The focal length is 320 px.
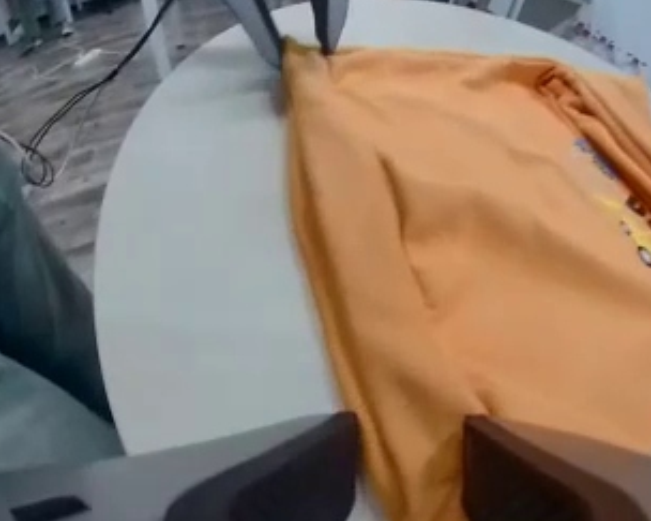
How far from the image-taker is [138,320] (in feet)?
0.44

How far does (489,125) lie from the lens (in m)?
0.21

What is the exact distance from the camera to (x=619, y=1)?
1581 mm

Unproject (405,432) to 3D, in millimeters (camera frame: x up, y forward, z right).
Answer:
(-58, 97, 24)

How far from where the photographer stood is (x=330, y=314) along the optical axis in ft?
0.43

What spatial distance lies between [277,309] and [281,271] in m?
0.02

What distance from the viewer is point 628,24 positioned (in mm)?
1595

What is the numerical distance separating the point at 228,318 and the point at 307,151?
9.3 cm

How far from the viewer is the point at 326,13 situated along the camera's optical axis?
0.743 feet

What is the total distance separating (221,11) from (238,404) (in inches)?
134.16

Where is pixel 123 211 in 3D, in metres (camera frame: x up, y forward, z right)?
(0.026, 0.171, -0.111)

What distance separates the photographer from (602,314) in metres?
0.12

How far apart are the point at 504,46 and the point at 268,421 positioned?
1.842 ft

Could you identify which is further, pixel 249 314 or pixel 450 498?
pixel 249 314

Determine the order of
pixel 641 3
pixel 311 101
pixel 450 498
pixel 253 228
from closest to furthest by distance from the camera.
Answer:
pixel 450 498
pixel 253 228
pixel 311 101
pixel 641 3

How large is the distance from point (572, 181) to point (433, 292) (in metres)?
0.16

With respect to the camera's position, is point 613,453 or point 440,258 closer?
point 613,453

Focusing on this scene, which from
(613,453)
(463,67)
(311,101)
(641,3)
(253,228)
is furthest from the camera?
(641,3)

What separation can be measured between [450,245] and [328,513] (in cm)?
11.8

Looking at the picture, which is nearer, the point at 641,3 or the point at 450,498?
the point at 450,498

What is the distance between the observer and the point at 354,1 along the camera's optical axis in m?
0.43

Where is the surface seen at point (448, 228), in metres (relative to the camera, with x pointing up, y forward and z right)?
(0.015, 0.143, 0.057)

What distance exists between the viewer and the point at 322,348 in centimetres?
12.8
